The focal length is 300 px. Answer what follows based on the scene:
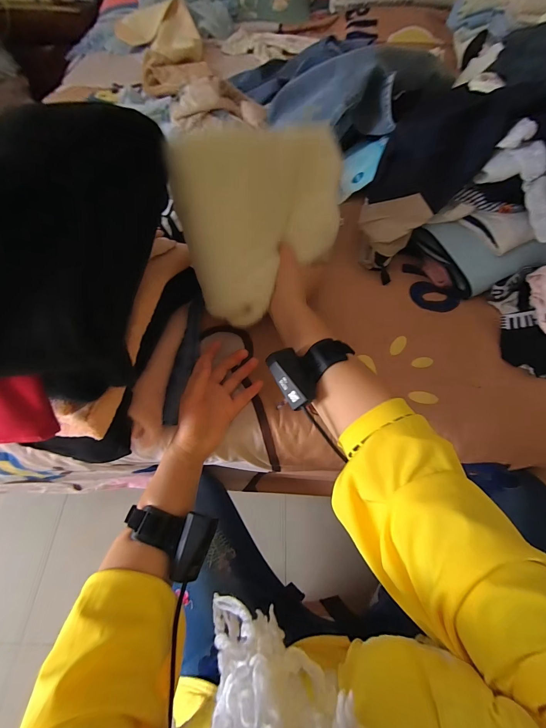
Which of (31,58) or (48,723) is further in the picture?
(31,58)

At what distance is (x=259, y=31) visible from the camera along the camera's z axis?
1.04 m

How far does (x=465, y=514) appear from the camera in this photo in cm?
22.3

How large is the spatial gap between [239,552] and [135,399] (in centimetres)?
33.1

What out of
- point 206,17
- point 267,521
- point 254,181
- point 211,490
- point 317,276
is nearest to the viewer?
point 254,181

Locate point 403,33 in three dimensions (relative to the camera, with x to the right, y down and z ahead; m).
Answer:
(0.430, -1.090, 1.004)

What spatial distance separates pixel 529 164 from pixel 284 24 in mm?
1156

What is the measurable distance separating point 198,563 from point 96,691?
12.1cm

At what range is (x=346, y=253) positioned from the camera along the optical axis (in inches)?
22.85

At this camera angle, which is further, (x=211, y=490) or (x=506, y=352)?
(x=211, y=490)

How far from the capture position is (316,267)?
48.4 cm

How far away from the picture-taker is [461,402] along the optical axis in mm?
429

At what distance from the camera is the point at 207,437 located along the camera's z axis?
40.7 cm

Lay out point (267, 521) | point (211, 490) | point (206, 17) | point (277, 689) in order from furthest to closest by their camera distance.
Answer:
point (206, 17) → point (267, 521) → point (211, 490) → point (277, 689)

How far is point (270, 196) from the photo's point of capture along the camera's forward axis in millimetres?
442

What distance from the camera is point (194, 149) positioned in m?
0.38

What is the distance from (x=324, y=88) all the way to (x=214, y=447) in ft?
2.25

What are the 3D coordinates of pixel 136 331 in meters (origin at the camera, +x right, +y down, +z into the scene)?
(-0.170, -0.040, 0.378)

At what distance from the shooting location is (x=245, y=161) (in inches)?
16.24

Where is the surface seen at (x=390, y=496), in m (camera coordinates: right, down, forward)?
(0.102, 0.115, 0.264)

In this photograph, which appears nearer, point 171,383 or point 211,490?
point 171,383

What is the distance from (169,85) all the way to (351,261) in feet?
2.80

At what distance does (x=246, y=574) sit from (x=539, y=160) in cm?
74.7
